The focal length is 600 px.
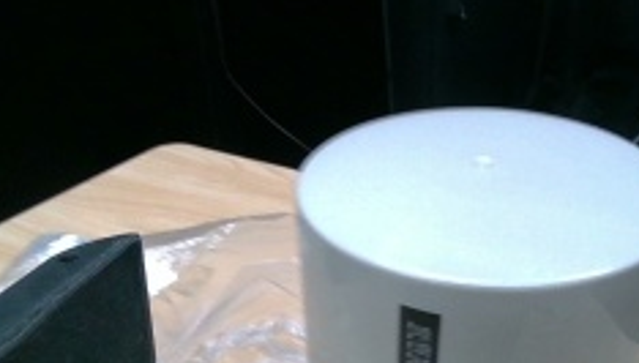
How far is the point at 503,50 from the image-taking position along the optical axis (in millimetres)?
1735

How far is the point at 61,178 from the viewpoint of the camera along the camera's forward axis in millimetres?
1281

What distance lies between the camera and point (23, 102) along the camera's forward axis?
1184 millimetres

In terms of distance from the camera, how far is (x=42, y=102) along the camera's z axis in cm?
121.5

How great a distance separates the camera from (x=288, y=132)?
154.4 cm

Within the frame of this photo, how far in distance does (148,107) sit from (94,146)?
0.155 meters

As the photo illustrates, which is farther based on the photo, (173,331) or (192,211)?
(192,211)

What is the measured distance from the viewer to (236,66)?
4.839ft

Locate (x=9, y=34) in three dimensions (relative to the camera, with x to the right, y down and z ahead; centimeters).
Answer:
(-55.1, -26.2, 113.8)

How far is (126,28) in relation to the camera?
1.318 metres

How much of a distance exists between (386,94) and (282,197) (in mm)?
990

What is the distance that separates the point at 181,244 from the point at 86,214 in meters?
0.317

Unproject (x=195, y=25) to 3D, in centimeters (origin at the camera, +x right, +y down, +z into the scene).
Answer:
(-27.5, -34.9, 139.4)

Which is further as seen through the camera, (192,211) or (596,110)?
(596,110)

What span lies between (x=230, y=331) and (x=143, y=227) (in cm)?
21.8

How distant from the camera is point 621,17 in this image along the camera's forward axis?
1712mm

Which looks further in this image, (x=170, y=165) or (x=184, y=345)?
(x=170, y=165)

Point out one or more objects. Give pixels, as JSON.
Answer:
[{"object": "pale grey cylindrical container", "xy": [487, 307]}]
